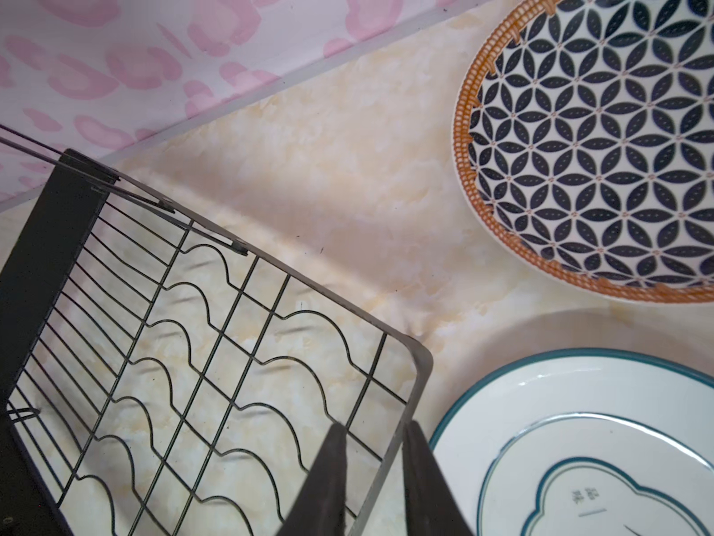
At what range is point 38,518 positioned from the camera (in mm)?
258

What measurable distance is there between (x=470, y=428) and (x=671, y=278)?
0.129 m

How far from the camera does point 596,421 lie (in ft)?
0.525

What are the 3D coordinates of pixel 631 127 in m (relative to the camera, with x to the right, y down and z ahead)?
(0.171, -0.081, 0.178)

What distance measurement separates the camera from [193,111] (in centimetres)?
38.6

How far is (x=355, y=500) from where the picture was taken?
0.675ft

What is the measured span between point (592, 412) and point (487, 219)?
0.116m

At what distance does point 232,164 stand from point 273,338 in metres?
0.181

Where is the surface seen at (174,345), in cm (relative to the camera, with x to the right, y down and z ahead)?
(-17.1, 6.9, 29.1)

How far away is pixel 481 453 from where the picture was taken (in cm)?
17.6

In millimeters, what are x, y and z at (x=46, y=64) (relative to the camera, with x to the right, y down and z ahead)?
(-316, -194, 322)

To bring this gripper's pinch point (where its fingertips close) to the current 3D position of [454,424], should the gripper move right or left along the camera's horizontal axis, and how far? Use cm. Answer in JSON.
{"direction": "right", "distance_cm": 5.2}

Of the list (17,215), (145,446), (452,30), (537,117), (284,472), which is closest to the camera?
(537,117)

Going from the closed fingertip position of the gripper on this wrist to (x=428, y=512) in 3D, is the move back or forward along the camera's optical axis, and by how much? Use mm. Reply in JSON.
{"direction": "back", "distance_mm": 34}

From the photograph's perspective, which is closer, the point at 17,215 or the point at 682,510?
the point at 682,510

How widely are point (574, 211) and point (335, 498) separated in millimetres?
200

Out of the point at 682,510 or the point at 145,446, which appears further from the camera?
the point at 145,446

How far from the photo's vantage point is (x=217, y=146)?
335 millimetres

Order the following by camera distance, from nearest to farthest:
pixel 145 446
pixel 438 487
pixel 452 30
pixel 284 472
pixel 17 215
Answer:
pixel 438 487 < pixel 284 472 < pixel 452 30 < pixel 145 446 < pixel 17 215

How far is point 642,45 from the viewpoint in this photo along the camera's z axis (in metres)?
0.180

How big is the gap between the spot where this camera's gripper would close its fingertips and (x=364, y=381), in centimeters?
12.9

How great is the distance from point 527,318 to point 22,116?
0.584m

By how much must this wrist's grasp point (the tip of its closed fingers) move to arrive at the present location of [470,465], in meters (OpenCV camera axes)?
(0.063, 0.060, 0.082)

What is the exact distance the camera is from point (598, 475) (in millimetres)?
157

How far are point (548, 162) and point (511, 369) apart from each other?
5.07 inches

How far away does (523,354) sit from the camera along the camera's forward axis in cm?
18.7

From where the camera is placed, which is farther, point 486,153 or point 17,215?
point 17,215
